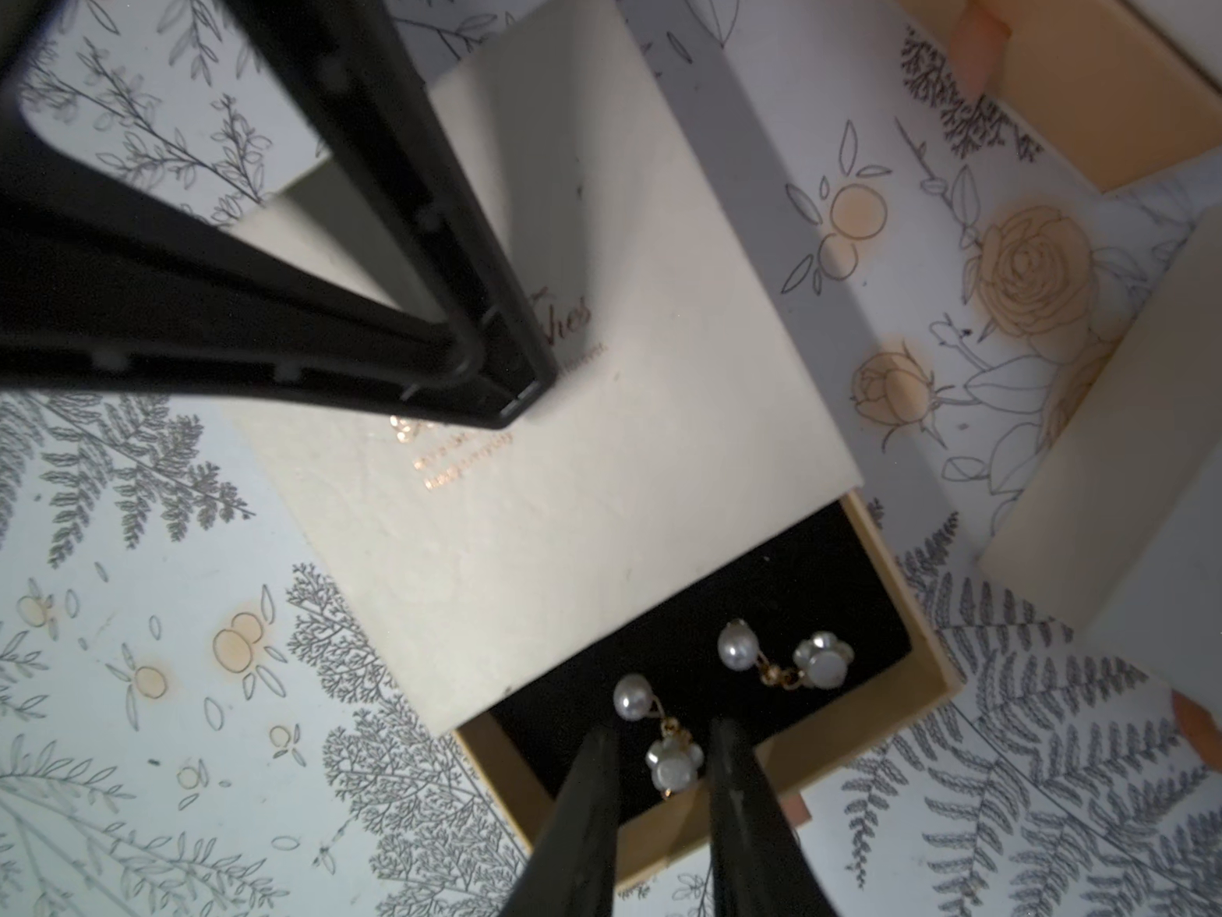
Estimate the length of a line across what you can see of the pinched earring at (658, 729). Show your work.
Real span: about 2.5 cm
Opposite edges: (629, 674), (688, 787)
Span in pixels = sqrt((688 - 629)^2 + (787 - 674)^2) = 127 px
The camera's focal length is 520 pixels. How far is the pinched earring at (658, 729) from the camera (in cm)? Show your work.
Distance = focal length * real span / span in pixels = 520 * 2.5 / 127 = 10.2 cm
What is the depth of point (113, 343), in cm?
5.1
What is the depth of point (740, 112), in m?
0.118
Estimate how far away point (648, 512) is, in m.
0.093
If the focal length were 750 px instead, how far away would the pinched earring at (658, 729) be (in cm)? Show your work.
Distance = focal length * real span / span in pixels = 750 * 2.5 / 127 = 14.8 cm
